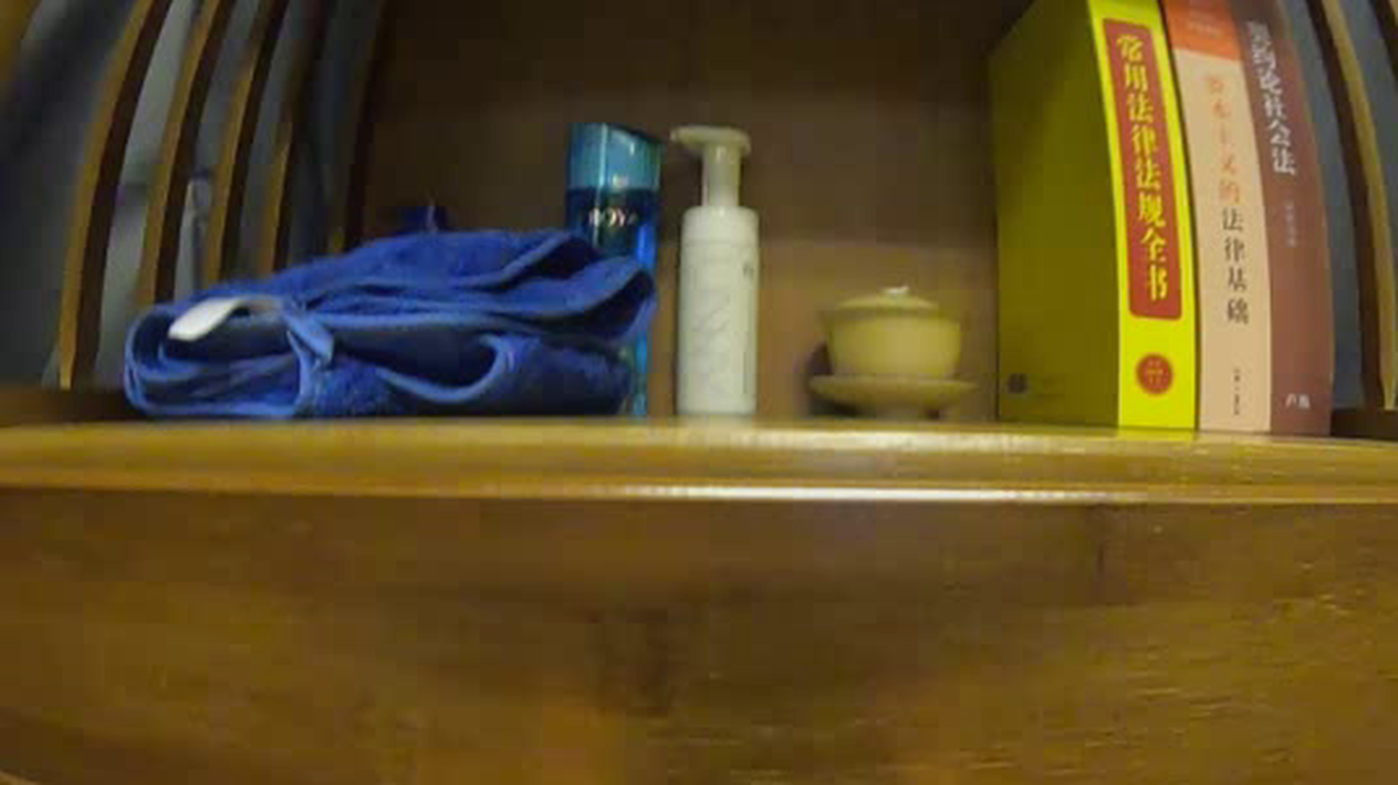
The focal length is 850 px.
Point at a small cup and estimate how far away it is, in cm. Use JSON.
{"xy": [895, 342], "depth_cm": 42.5}
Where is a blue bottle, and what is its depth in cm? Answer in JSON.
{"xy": [606, 147], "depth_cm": 41.8}
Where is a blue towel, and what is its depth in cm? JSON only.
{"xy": [455, 316], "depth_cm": 24.4}
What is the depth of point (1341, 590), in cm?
14.9
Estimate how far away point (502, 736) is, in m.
0.145
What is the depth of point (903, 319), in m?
0.420
